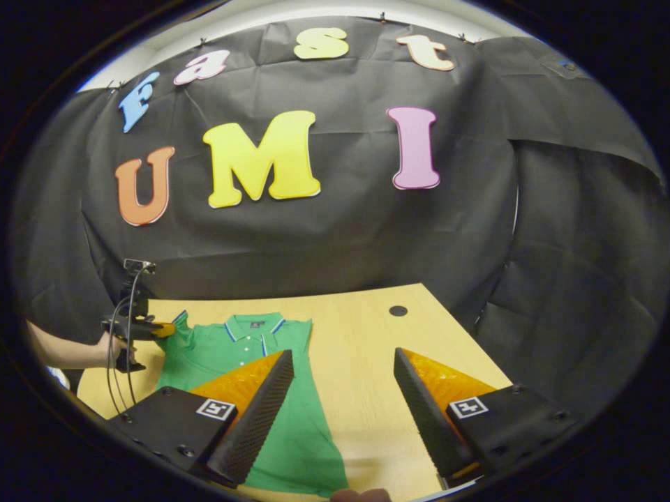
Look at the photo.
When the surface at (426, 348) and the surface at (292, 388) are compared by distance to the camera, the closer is the surface at (292, 388).
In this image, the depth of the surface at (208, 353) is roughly 43.5 cm.
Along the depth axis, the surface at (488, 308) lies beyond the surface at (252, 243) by 10.7 cm.
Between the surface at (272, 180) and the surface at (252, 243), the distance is 22.7 cm.
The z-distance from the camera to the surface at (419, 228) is 66.3 cm.
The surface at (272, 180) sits 60.4 cm from the camera.
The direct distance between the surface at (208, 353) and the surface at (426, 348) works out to 52.7 cm.
